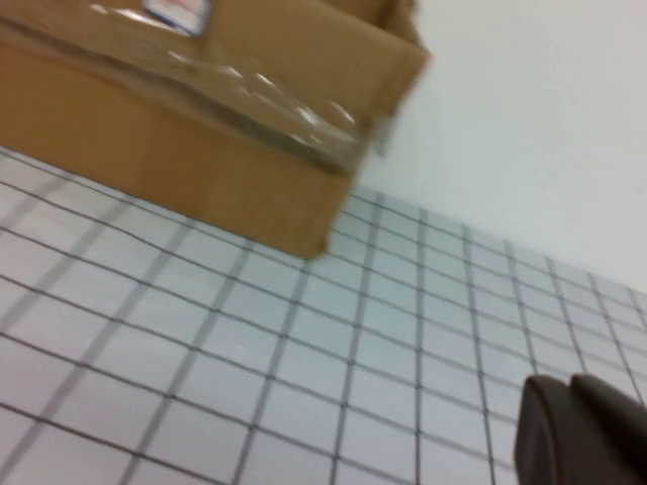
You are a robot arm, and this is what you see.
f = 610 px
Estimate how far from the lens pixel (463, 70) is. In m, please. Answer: 0.556 m.
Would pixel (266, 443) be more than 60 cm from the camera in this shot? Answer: No.
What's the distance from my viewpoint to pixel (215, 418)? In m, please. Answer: 0.321 m.
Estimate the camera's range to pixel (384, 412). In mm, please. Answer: 369 mm.
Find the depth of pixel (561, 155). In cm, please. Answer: 58.3 cm.
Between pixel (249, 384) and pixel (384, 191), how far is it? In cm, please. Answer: 32.6 cm.
